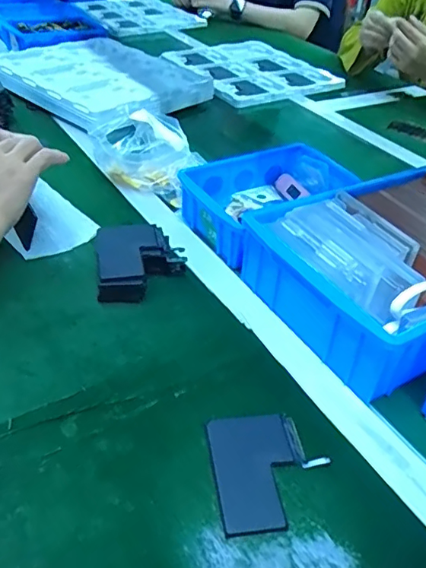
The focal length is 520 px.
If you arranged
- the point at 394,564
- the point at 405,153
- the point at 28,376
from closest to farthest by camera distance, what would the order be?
the point at 394,564, the point at 28,376, the point at 405,153

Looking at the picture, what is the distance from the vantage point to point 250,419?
0.424 metres

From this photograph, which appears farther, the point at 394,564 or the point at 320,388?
the point at 320,388

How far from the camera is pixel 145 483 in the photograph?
0.376 m

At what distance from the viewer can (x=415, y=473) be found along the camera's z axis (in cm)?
40.8

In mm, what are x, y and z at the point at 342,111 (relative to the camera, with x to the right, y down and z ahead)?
(260, -346, 1040)

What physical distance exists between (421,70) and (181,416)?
90.9 cm

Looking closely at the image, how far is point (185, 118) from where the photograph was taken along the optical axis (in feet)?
3.130

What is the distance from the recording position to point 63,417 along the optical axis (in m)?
0.413

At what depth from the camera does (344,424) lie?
0.428 meters

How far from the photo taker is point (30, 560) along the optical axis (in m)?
0.332

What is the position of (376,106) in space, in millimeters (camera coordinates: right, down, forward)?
(338, -367, 1077)

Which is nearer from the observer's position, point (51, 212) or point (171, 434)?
point (171, 434)

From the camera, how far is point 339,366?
462 mm

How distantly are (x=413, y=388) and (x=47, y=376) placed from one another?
318 millimetres

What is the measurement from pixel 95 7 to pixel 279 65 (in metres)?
0.675

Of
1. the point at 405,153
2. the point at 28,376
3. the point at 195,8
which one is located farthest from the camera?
the point at 195,8

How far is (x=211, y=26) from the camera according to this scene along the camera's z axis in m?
1.529

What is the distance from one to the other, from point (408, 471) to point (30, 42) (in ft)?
3.637

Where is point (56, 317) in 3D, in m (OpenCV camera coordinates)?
(-0.150, 0.032, 0.504)

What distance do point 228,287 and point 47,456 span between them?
0.255m

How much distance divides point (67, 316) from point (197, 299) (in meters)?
0.130
